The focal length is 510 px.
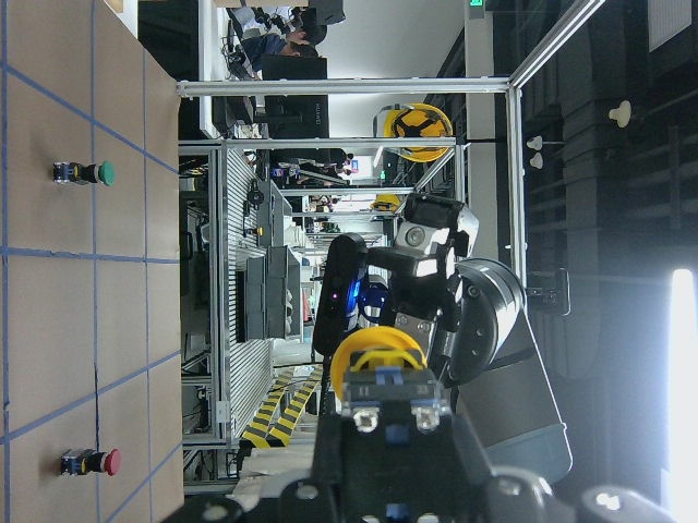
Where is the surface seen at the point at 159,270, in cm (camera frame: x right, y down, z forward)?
(-45.5, 1.7, 119.8)

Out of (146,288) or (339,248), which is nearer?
(339,248)

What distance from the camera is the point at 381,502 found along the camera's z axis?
134mm

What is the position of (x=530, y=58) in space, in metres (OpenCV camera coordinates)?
(0.413, -0.475, 1.168)

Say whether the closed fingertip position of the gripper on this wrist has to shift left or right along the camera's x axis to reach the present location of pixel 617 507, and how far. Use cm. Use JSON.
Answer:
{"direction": "right", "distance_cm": 4.1}

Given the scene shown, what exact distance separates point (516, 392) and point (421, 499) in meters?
0.31

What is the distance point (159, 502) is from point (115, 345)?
0.44m

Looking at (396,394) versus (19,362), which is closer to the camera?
(396,394)

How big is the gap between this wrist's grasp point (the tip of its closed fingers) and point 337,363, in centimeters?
4.7

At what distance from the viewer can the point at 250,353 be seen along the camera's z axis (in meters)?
2.15

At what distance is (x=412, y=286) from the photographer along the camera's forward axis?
0.26 metres

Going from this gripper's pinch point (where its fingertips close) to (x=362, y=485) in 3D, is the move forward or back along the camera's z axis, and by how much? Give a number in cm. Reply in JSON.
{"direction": "back", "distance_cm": 3.3}

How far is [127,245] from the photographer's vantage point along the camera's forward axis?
1.02m

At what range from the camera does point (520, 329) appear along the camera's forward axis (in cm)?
42.0

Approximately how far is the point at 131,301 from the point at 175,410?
389 mm

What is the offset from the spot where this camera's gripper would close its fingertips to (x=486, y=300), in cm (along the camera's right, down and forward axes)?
(6.5, -3.6, 13.2)

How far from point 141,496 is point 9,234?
666 millimetres

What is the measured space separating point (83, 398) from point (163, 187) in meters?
0.57

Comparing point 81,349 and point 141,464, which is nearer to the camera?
point 81,349

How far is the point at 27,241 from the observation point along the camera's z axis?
27.28 inches

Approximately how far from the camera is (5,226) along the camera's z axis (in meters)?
0.65

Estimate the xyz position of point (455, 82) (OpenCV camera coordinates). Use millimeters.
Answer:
(265, -466, 1298)

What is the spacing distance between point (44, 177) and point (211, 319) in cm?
113.5

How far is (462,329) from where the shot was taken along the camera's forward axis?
296mm

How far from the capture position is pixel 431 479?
127 mm

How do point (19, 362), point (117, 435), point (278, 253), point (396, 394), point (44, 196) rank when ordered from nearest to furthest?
point (396, 394)
point (19, 362)
point (44, 196)
point (117, 435)
point (278, 253)

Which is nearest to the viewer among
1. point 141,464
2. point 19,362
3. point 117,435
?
point 19,362
